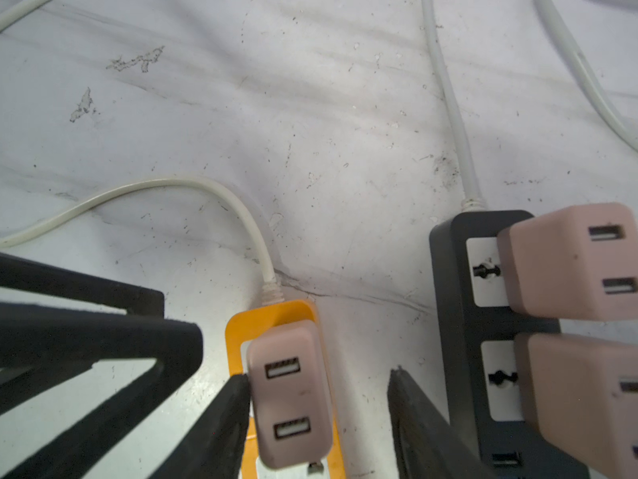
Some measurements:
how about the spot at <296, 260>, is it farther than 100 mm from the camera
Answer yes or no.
yes
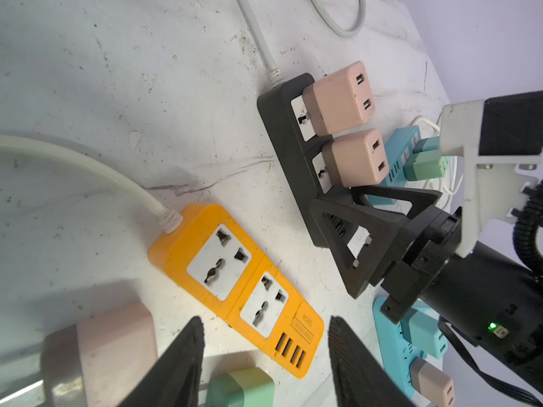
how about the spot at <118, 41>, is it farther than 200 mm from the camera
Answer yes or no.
no
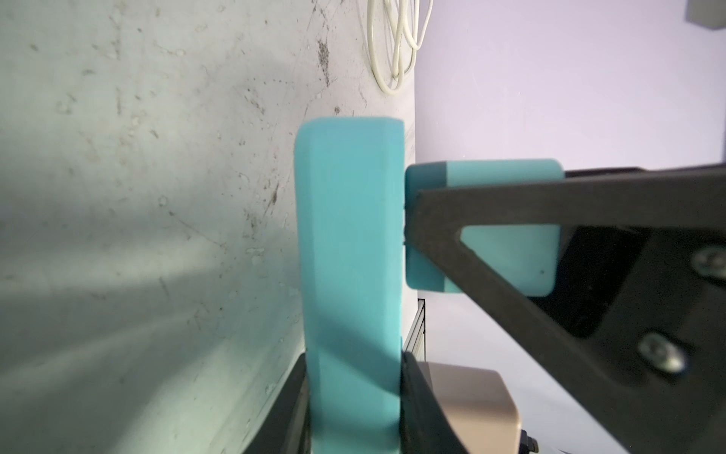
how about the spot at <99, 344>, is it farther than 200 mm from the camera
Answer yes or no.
no
